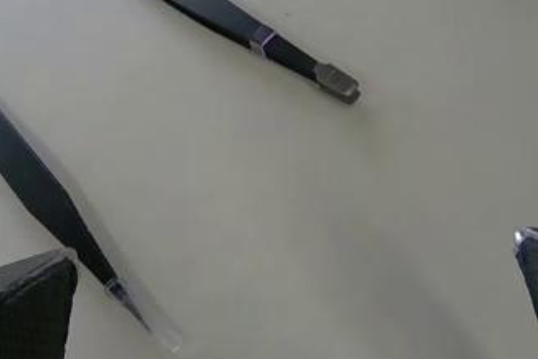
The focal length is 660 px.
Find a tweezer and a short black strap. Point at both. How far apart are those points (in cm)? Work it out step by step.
Tweezer: at (214, 12), depth ≈ 19.9 cm
Short black strap: at (0, 141), depth ≈ 19.6 cm
Difference across the image ≈ 7.5 cm
Depth difference = 19.9 − 19.6 = 0.3 cm
Total distance = √(difference across the image² + depth difference²) = √(7.5² + 0.3²) = 7.5 cm
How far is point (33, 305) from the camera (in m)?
0.083
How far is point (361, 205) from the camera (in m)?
0.168
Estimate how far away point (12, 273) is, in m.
0.088
